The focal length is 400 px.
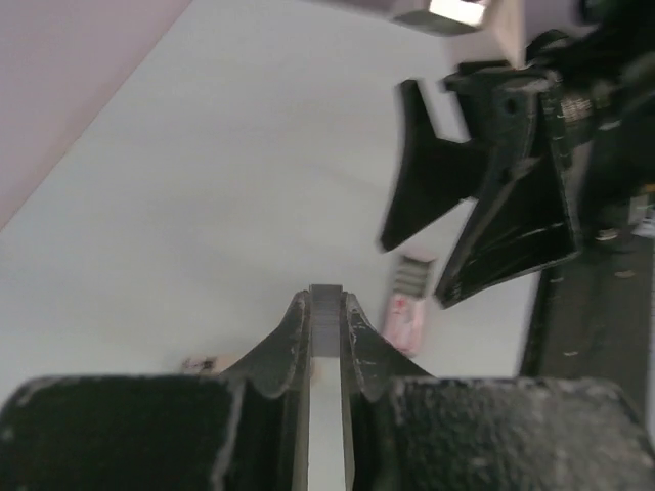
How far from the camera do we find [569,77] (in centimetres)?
22.6

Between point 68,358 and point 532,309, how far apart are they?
22.16 inches

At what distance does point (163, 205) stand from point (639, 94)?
1.786 feet

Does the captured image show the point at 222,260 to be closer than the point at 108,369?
No

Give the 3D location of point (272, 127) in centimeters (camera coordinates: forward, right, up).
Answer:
(64.6, -9.4, 19.7)

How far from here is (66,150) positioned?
1.943 ft

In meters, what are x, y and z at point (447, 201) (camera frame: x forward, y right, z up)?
(0.292, 0.085, 0.035)

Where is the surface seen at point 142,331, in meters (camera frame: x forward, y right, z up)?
(0.483, -0.229, -0.101)

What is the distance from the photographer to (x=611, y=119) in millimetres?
224

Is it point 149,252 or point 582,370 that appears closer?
point 582,370

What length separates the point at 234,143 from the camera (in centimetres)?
62.9

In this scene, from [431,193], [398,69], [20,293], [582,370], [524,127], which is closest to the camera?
[524,127]

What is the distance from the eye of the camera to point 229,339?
478mm

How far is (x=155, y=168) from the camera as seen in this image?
60.7 cm

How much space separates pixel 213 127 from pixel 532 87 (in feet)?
1.832

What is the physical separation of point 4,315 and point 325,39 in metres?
0.675

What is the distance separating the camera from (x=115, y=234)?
551mm

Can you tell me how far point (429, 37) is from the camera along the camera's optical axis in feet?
2.457

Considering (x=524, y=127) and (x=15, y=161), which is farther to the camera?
(x=15, y=161)

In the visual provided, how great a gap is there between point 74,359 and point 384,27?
2.474ft

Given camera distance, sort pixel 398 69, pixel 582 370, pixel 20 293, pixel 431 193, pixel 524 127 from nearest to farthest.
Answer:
1. pixel 524 127
2. pixel 431 193
3. pixel 582 370
4. pixel 20 293
5. pixel 398 69

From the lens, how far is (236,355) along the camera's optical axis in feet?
1.536

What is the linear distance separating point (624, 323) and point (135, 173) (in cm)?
69.4
